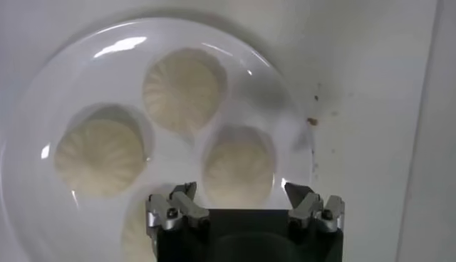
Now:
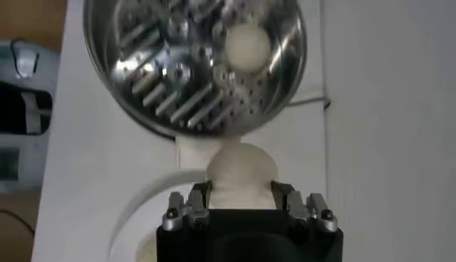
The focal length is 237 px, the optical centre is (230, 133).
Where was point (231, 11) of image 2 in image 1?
out of view
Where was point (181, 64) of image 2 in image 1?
out of view
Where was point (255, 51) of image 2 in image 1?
out of view
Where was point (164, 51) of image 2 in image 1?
out of view
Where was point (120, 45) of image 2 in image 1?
out of view
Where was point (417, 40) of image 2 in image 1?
out of view
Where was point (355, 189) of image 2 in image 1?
out of view
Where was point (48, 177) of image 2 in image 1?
out of view
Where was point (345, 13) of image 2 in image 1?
out of view
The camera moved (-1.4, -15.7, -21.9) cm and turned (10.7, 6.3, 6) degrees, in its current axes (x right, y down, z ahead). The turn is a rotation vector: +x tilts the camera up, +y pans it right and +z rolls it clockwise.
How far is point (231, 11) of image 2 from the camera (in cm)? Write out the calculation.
Match in image 1: out of view, so can't triangulate
Estimated depth ≈ 40.0 cm
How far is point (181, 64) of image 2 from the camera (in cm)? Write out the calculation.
Match in image 1: out of view, so can't triangulate
Estimated depth ≈ 36.7 cm
